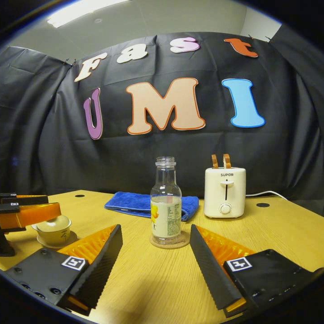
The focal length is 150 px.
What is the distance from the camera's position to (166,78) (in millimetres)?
653

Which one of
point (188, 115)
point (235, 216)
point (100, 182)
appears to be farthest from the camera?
point (100, 182)

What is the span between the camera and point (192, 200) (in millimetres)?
515

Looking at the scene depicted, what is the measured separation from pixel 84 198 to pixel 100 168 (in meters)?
0.225

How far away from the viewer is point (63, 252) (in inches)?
2.65

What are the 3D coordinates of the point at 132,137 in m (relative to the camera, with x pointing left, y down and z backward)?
(0.150, -0.142, -0.711)

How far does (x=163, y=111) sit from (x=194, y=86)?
218 millimetres

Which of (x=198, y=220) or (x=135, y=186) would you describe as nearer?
(x=198, y=220)

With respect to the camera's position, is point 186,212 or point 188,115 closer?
point 186,212

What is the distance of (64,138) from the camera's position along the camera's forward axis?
0.844 meters

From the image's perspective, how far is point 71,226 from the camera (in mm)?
310

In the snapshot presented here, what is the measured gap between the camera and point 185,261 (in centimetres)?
19.4

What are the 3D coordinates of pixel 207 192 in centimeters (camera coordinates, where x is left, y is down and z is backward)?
(-13.3, 10.1, -40.1)

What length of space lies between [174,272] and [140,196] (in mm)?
473

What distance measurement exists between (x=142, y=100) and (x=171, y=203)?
63.7cm

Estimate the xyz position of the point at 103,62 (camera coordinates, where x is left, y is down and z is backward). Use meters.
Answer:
(0.449, -0.891, -0.789)

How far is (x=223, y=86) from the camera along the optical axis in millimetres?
577

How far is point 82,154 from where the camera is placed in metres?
0.811

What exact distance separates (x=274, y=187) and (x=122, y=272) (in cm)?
69.9

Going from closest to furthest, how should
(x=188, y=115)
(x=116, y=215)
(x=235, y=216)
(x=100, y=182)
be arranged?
1. (x=235, y=216)
2. (x=116, y=215)
3. (x=188, y=115)
4. (x=100, y=182)

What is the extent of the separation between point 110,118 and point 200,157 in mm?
551

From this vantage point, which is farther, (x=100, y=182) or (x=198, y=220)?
(x=100, y=182)
